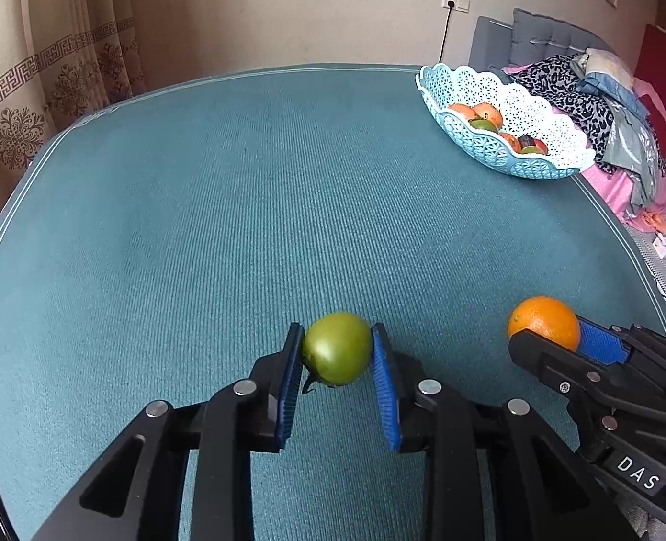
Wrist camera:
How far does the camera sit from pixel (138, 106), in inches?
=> About 13.0 inches.
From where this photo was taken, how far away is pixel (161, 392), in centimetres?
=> Approximately 12.9 centimetres.
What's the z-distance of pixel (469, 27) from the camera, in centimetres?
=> It's about 108.3 centimetres away.
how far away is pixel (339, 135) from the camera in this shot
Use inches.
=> Looks like 10.6 inches.
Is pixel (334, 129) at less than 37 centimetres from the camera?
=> yes
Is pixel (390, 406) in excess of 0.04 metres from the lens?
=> yes
